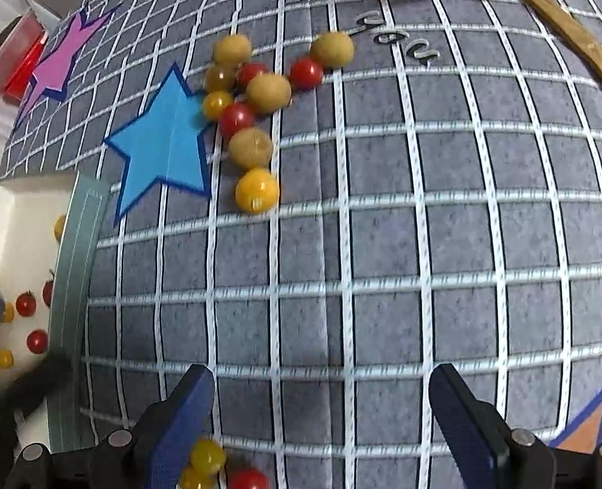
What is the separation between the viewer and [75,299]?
0.676 ft

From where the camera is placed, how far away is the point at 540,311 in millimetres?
137

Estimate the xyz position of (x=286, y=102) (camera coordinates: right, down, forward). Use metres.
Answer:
(-0.010, -0.086, 0.191)

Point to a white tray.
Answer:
(9, 236)

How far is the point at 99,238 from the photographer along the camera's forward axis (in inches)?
8.91

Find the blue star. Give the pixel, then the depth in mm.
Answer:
[162,143], 224 mm

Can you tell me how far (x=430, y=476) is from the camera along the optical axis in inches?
5.29

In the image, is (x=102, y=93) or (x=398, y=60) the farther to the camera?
(x=102, y=93)

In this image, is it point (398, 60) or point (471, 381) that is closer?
point (471, 381)

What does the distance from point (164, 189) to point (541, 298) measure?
9.33 inches

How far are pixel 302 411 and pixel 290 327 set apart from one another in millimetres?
46

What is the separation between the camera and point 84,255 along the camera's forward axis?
213mm

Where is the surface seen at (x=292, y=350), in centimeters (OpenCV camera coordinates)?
(-0.5, 5.5, 16.9)

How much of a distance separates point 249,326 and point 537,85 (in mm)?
233

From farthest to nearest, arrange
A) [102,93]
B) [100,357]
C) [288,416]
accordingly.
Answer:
[102,93]
[100,357]
[288,416]

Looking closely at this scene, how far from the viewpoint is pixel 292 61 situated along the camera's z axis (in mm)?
206

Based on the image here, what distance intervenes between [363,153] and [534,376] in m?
0.152

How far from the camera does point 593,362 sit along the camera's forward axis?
121mm

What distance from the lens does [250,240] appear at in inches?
7.39

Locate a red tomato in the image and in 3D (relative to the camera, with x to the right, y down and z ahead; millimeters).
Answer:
(248,484), at (-30, 126, 143)
